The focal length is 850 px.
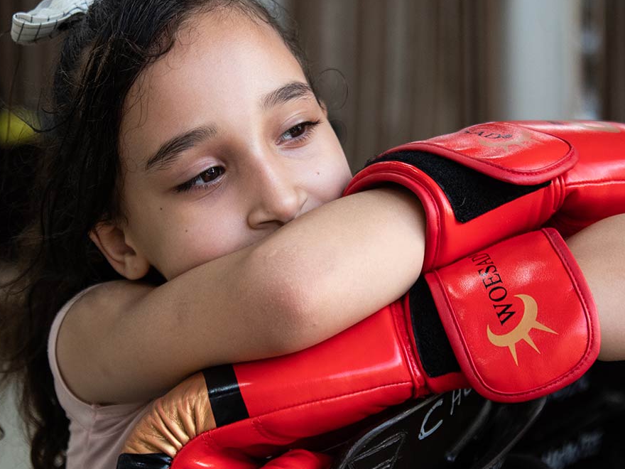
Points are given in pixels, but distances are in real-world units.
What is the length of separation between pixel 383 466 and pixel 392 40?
483 centimetres

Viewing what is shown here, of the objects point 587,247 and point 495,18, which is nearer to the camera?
point 587,247

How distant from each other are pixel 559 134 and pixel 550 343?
0.50ft

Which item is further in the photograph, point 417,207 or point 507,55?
point 507,55

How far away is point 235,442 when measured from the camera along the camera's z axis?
0.44 m

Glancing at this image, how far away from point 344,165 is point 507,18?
454cm

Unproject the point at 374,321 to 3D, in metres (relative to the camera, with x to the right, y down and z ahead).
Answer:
(0.03, 0.04, 0.43)

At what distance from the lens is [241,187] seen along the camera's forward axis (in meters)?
0.57

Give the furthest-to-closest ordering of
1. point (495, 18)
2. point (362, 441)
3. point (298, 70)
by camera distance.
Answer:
1. point (495, 18)
2. point (298, 70)
3. point (362, 441)

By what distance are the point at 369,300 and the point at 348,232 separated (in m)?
0.04

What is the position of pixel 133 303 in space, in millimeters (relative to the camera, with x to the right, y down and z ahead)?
(-114, 44, 551)

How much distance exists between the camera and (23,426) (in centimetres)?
81

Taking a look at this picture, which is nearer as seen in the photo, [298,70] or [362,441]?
[362,441]

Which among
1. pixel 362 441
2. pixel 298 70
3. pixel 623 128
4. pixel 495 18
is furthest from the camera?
pixel 495 18

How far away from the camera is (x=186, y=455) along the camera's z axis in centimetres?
43

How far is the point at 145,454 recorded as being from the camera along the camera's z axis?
0.43 metres

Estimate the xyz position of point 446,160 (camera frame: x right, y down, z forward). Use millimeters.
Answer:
(71, -39, 446)

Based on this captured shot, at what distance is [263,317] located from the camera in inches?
16.4

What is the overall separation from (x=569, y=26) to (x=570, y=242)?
4708mm

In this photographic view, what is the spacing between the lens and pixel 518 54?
4.94 meters

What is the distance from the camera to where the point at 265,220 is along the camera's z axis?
567mm

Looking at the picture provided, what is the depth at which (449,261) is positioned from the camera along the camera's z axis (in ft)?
1.47

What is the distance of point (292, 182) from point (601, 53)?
4.50 m
